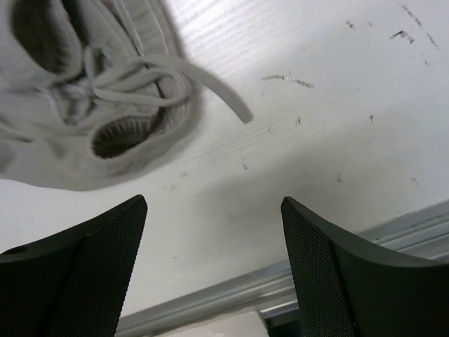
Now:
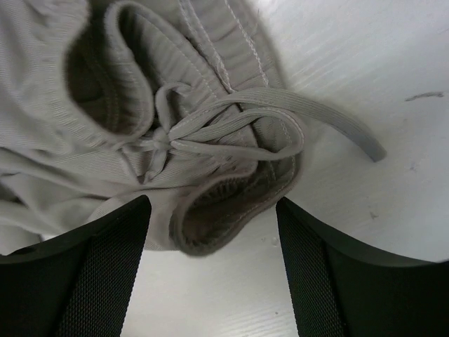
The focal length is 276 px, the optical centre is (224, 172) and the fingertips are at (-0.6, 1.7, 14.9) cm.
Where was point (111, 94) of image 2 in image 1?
[49, 48]
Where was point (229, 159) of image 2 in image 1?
[137, 106]
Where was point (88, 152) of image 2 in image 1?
[23, 93]
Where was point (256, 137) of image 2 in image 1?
[160, 93]
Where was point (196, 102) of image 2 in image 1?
[116, 62]
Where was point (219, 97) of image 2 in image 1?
[132, 58]
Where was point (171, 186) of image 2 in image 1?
[91, 129]
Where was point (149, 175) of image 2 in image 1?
[73, 118]
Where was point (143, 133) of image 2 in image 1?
[71, 78]
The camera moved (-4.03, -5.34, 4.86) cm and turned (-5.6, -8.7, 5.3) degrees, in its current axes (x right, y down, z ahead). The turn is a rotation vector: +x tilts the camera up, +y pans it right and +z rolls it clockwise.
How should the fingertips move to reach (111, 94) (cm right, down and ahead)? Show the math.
Same point in image 1: (49, 48)
Lens distortion: small
With the camera's turn undone = (49, 48) rotated by (5.6, 8.7, -5.3) degrees = (86, 41)
Disparity in y = 41 - 94 = -53 px
Pixels from centre = 41 - 172 = -131 px
Depth = (focal length × move down - pixels from centre × move ahead) / disparity = (276 × (-5.34) - (-131) × 4.86) / (-53) = (-1473.84 - (-636.66)) / (-53) = -837.18 / (-53) = 15.8 cm
Right of the camera = (x - centre x) × depth / focal length = (111 - 224) × 15.8 / 276 = -6.5 cm
Down from the camera = (y - centre y) × depth / focal length = (94 - 172) × 15.8 / 276 = -4.5 cm
Offset = (right, down, depth) - fingertips = (-6.5, -4.5, 15.8) - (-0.6, 1.7, 14.9) = (-5.9, -6.2, 0.9) cm
Would closing now pinch that exact spot? no
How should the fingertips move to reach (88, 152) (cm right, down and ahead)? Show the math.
Same point in image 1: (23, 93)
Lens distortion: small
With the camera's turn undone = (23, 93) rotated by (5.6, 8.7, -5.3) degrees = (70, 88)
Disparity in y = 88 - 152 = -64 px
Pixels from centre = 88 - 172 = -84 px
Depth = (focal length × move down - pixels from centre × move ahead) / disparity = (276 × (-5.34) - (-84) × 4.86) / (-64) = (-1473.84 - (-408.24)) / (-64) = -1065.6 / (-64) = 16.6 cm
Right of the camera ≈ -8.3 cm
Down from the camera ≈ -1.3 cm
Offset = (right, down, depth) - fingertips = (-8.3, -1.3, 16.6) - (-0.6, 1.7, 14.9) = (-7.7, -3.0, 1.7) cm
Would closing now pinch that exact spot? no
